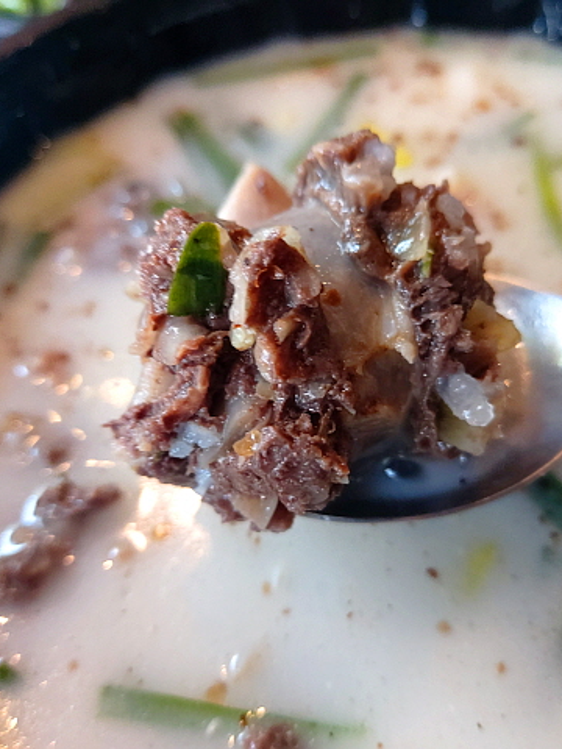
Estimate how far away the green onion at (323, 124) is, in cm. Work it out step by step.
Edge pixels: (365, 74), (292, 171)
Physical size: about 2.9 cm
Size in the image = sqrt((365 - 292)^2 + (171 - 74)^2) = 121 px
Focal length: about 720 px
Distance from the camera = focal length * physical size / size in the image = 720 * 2.9 / 121 = 17.3 cm
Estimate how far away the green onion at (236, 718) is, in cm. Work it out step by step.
Edge pixels: (99, 693), (356, 735)
Physical size: about 3.8 cm
Size in the image = sqrt((356 - 99)^2 + (735 - 693)^2) = 260 px
Distance from the camera = focal length * physical size / size in the image = 720 * 3.8 / 260 = 10.5 cm
